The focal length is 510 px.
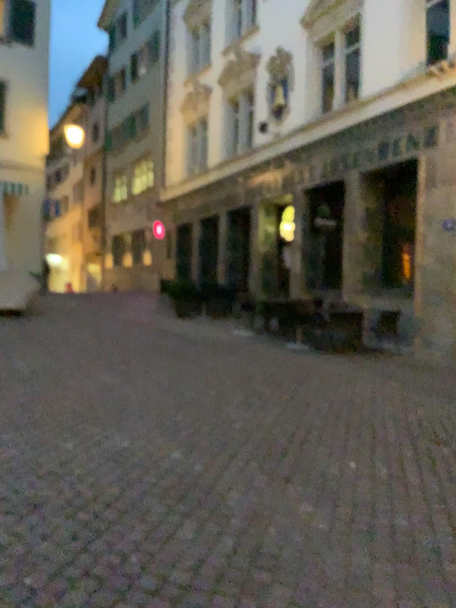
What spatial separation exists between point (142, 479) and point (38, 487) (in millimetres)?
594

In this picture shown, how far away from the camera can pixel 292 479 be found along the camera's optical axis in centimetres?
331

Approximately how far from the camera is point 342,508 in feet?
9.69

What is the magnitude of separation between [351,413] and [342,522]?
2226mm

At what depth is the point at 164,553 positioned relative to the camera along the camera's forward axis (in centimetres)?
236

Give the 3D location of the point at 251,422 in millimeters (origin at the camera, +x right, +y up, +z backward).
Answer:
(211, -1074, -4398)

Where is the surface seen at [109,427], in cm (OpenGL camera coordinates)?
(-90, -100, -393)

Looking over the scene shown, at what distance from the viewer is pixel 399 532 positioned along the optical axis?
274cm

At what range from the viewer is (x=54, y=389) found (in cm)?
475

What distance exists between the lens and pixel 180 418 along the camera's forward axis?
4328mm

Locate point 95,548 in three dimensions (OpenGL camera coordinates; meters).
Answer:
(-0.60, -1.15, -2.35)

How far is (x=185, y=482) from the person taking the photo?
10.3 feet

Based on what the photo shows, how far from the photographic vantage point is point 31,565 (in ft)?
7.15

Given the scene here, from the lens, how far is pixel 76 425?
3.90 meters

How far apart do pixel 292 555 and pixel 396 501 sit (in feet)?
3.24
